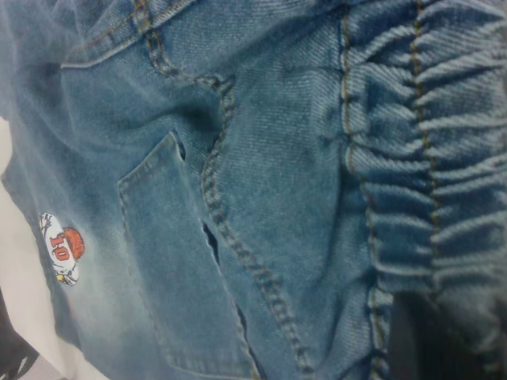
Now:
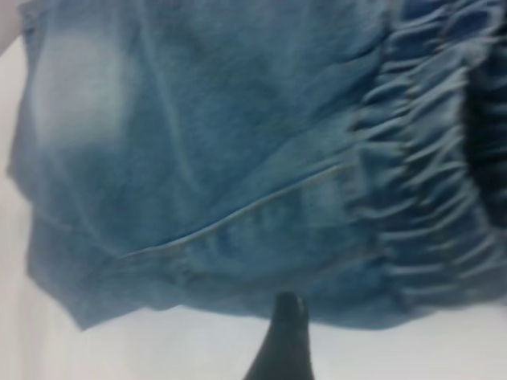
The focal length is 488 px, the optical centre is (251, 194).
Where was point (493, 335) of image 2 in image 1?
out of view
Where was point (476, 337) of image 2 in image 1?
out of view
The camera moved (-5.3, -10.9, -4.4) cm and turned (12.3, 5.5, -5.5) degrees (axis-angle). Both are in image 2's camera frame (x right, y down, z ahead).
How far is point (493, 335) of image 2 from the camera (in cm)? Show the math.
Same point in image 1: out of view, so can't triangulate
Depth by eye ≈ 17.6 cm
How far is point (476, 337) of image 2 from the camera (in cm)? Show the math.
Same point in image 1: out of view, so can't triangulate
Depth by eye ≈ 18.1 cm
